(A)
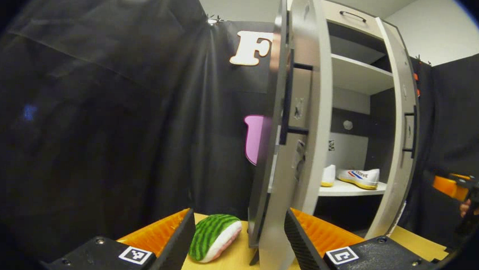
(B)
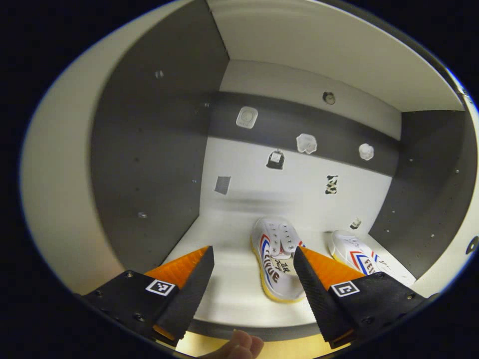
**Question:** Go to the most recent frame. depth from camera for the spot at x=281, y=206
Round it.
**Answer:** 35 cm

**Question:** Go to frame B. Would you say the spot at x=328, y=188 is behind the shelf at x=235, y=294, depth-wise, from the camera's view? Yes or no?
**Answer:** yes

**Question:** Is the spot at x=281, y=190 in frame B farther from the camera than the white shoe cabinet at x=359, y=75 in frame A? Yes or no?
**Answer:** no

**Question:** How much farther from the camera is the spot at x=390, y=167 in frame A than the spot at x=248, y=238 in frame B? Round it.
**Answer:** 17 cm

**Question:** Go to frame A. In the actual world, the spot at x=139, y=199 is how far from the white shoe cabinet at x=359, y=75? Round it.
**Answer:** 95 cm

